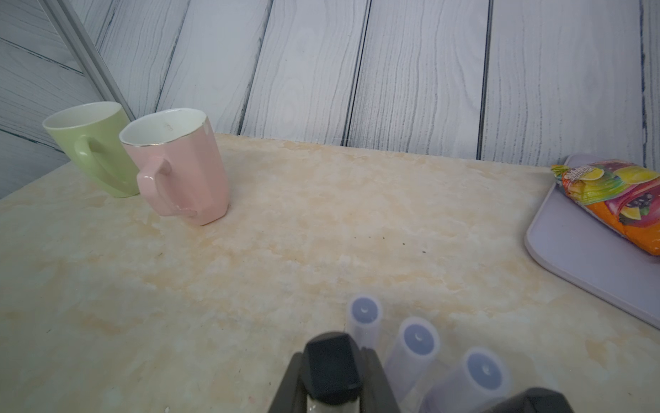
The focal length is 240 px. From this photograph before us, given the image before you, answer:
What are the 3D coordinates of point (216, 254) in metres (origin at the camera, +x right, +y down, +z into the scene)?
(-0.126, 0.051, 0.260)

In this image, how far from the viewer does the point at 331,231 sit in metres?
0.279

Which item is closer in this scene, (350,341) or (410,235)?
(350,341)

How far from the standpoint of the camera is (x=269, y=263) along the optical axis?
0.249 metres

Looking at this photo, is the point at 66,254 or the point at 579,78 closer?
the point at 66,254

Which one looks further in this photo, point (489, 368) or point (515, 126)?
point (515, 126)

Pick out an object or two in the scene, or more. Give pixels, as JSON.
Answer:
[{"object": "lilac lipsticks", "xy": [418, 338]}]

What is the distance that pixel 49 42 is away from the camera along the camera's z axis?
41.6cm

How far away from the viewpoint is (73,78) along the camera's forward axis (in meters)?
0.448

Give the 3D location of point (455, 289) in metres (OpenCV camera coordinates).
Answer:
(0.118, 0.074, 0.223)

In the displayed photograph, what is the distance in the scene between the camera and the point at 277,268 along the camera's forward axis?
24.5 cm

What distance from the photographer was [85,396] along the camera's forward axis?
0.170 metres

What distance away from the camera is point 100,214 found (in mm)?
315

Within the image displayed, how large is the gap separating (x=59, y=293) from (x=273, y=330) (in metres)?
0.226

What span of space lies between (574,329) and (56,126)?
1.851 feet

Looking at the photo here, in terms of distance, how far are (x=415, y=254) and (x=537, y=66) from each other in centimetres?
29.3

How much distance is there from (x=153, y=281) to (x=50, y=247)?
0.156 meters

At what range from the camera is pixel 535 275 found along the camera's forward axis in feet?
0.759
